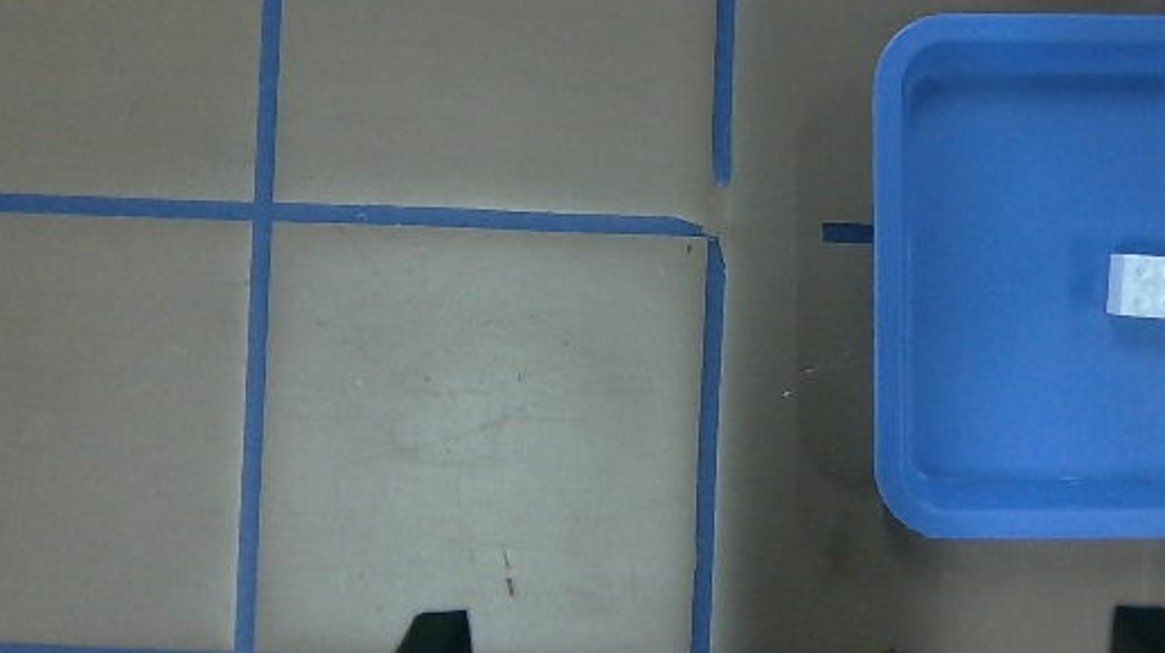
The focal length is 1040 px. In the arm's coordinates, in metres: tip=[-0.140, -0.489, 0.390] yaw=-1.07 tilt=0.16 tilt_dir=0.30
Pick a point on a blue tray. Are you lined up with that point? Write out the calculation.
Blue tray: pixel (1048, 145)
Going straight down, the gripper lands at: (722, 386)
Gap right in the picture ≈ 0.177 m
Gap up in the picture ≈ 0.126 m
Picture right, in the arm's axes = (cos(yaw), sin(yaw)) = (cos(-1.07), sin(-1.07)) = (0.480, -0.877)
Picture up, in the arm's axes = (-sin(yaw), cos(yaw)) = (0.877, 0.480)
Move = gap right × picture right + gap up × picture up = 0.177 × (0.480, -0.877) + 0.126 × (0.877, 0.480) = (0.195, -0.095) m
Goal = tip + move = (-0.140, -0.489) + (0.195, -0.095) = (0.055, -0.584) m
Distance to move = √(0.195² + (-0.095)²) = 0.217 m
Lined up (within 0.02 m)? 0.217 ≥ 0.02, so no
